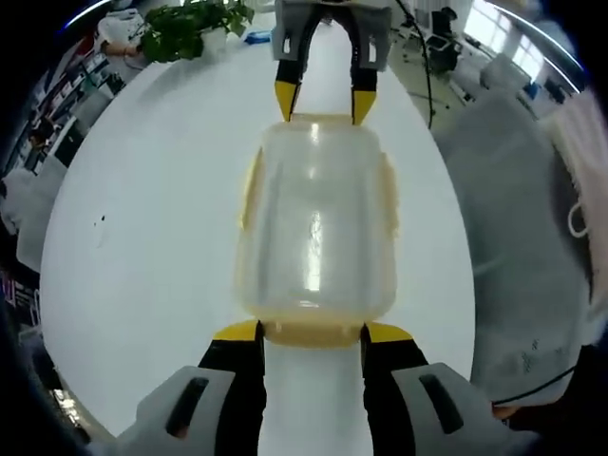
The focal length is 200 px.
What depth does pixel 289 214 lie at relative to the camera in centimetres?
19.5

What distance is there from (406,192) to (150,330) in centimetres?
36.9

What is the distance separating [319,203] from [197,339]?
0.648 ft

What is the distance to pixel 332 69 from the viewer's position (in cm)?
35.1

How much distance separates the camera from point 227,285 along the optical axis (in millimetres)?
192

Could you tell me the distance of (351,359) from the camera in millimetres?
165

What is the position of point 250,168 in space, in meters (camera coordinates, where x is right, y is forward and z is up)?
(-0.077, 0.243, 0.077)

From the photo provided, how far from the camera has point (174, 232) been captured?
8.38 inches

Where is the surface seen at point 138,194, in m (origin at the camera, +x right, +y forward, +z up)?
(-0.281, 0.236, 0.056)

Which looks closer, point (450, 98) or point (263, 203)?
point (263, 203)

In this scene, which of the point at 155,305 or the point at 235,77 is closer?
the point at 155,305

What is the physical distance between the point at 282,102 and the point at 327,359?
0.827 feet

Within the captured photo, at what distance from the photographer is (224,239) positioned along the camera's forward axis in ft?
0.688

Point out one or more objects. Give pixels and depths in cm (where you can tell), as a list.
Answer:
- clear plastic food container (313, 218)
- green plant (190, 28)
- white table (152, 190): 23.7 cm
- yellow end latch (312, 334): 11.1 cm

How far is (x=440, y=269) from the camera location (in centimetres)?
19.7

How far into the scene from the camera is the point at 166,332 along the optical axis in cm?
16.8

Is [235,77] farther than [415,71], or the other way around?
[415,71]

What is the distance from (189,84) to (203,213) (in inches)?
17.25
